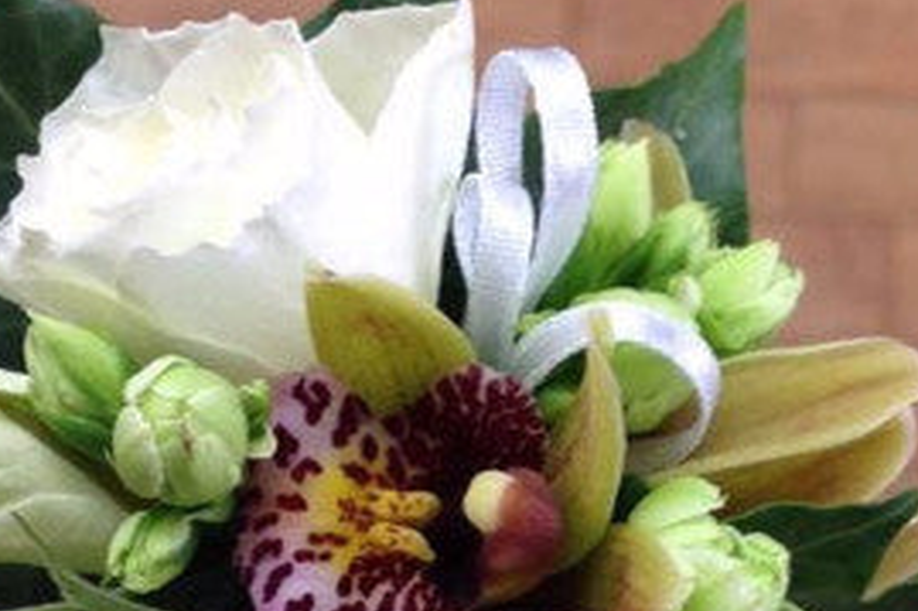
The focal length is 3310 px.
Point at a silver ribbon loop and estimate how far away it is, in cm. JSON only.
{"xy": [547, 244], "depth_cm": 30.3}
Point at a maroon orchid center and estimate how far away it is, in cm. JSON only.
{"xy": [400, 517], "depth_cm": 29.6}
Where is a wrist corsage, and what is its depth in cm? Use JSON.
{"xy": [377, 568], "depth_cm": 29.4}
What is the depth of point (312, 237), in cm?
28.6
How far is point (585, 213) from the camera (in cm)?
30.4
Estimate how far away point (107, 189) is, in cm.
28.7
